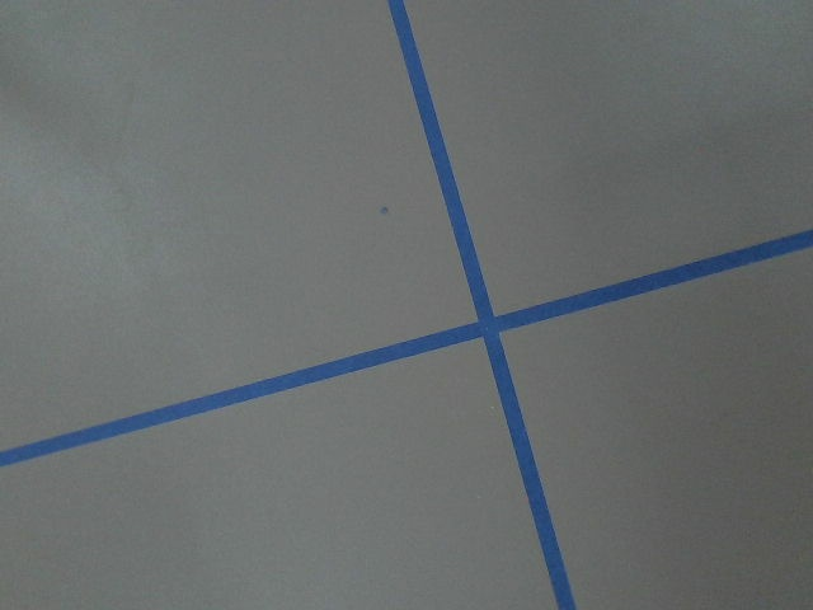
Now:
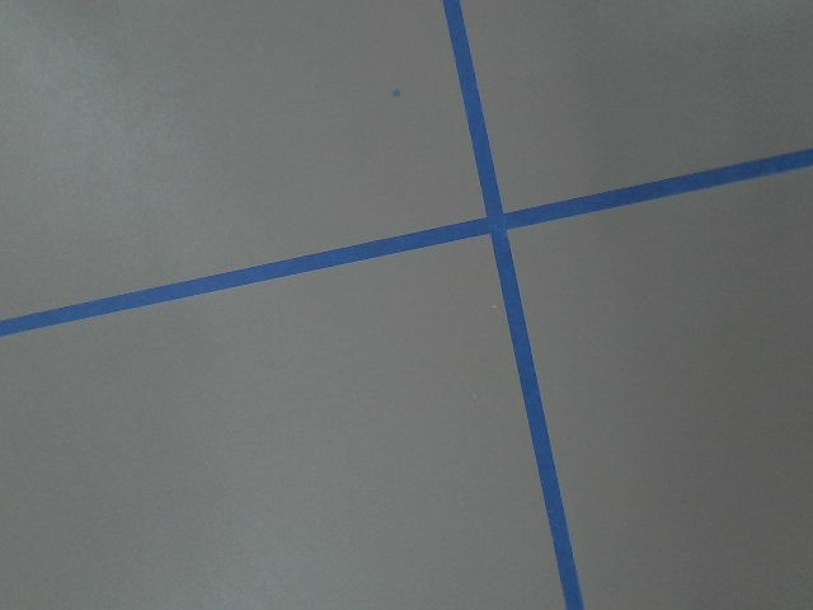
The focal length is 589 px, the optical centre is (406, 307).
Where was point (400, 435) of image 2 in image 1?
[409, 543]
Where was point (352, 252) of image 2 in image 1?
[351, 362]
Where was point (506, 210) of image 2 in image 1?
[496, 313]
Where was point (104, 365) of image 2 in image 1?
[115, 488]
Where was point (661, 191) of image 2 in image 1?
[644, 286]
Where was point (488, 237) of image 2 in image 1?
[481, 340]
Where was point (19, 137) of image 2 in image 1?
[30, 271]
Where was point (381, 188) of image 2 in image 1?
[375, 300]
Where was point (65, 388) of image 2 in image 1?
[77, 513]
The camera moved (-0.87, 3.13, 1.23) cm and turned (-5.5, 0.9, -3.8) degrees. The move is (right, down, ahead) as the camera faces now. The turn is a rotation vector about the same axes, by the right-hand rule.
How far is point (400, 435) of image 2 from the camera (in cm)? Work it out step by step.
Match in image 1: (409, 543)
Lens distortion: small
Without the rotation = (409, 543) rotated by (5.5, -0.9, 3.8) degrees = (386, 479)
Parallax in y = 479 - 435 = 44 px
Pixels from centre = 479 - 307 = 172 px
Depth = (focal length * move down - pixels from centre * move ahead) / parallax = (589 * 3.13 - 172 * 1.23) / 44 = (1843.57 - 211.56) / 44 = 1632.01 / 44 = 37.1 cm
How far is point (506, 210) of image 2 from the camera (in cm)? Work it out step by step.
Match in image 1: (496, 313)
Lens distortion: small
Without the rotation = (496, 313) rotated by (5.5, -0.9, 3.8) degrees = (488, 262)
Parallax in y = 262 - 210 = 52 px
Pixels from centre = 262 - 307 = -45 px
Depth = (focal length * move down - pixels from centre * move ahead) / parallax = (589 * 3.13 - (-45) * 1.23) / 52 = (1843.57 - (-55.35)) / 52 = 1898.92 / 52 = 36.5 cm
